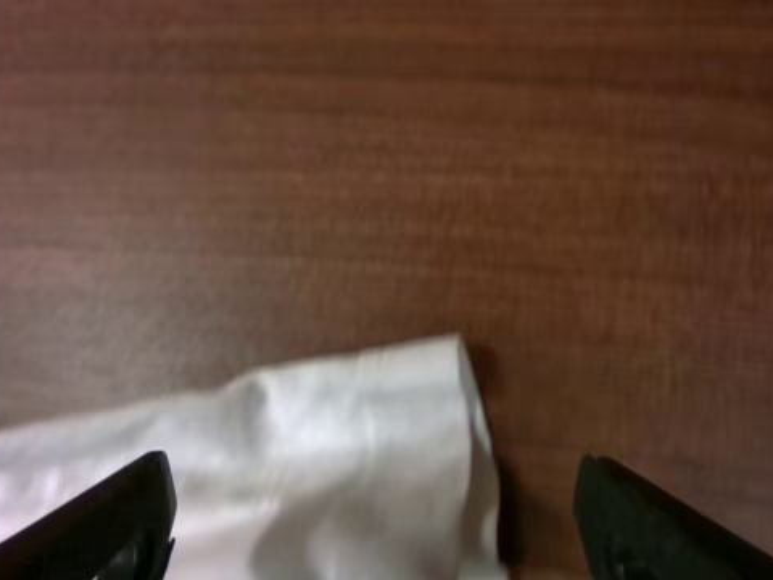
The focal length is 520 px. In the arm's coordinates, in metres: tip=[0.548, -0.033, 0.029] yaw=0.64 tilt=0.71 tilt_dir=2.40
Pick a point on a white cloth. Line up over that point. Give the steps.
White cloth: at (329, 453)
Going straight down, the gripper lands at: (408, 468)
Error right in the picture ~ -0.020 m
Error up in the picture ~ 0.003 m
Picture right, in the arm's axes = (cos(yaw), sin(yaw)) = (cos(0.64), sin(0.64)) = (0.802, 0.597)
Picture up, in the arm's axes = (-sin(yaw), cos(yaw)) = (-0.597, 0.802)
Move = error right * picture right + error up * picture up = -0.020 * (0.802, 0.597) + 0.003 * (-0.597, 0.802) = (-0.018, -0.010) m
Target = tip + move = (0.548, -0.033) + (-0.018, -0.010) = (0.530, -0.043) m
Length of the move = sqrt((-0.018)**2 + (-0.010)**2) = 0.021 m
Already lined up (within 0.02 m)? 0.021 >= 0.02, so no
